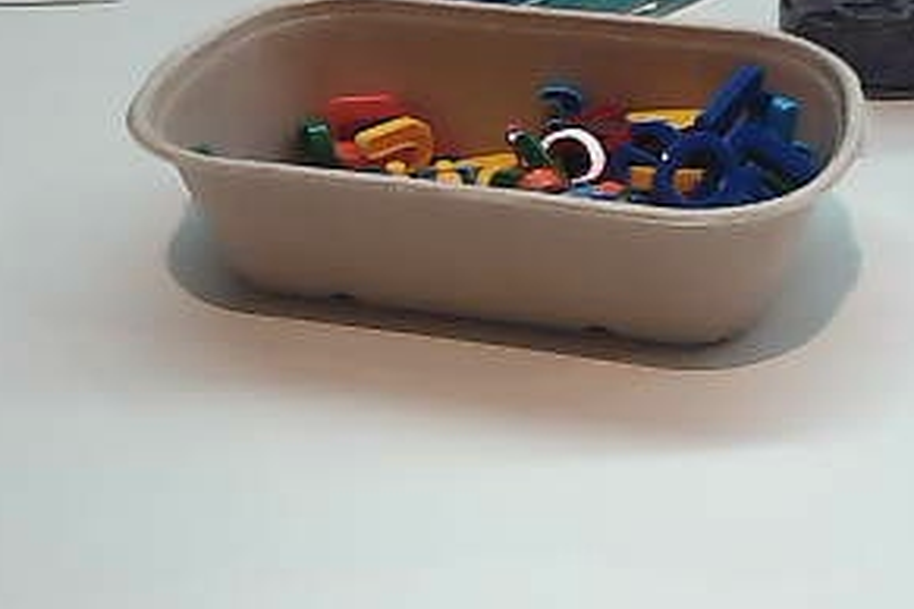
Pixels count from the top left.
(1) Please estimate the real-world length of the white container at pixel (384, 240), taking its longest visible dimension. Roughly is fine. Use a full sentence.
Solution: The maximum extent of the white container at pixel (384, 240) is roughly 17 cm.
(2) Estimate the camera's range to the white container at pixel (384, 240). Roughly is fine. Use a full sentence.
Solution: The white container at pixel (384, 240) is at a depth of 35 cm.
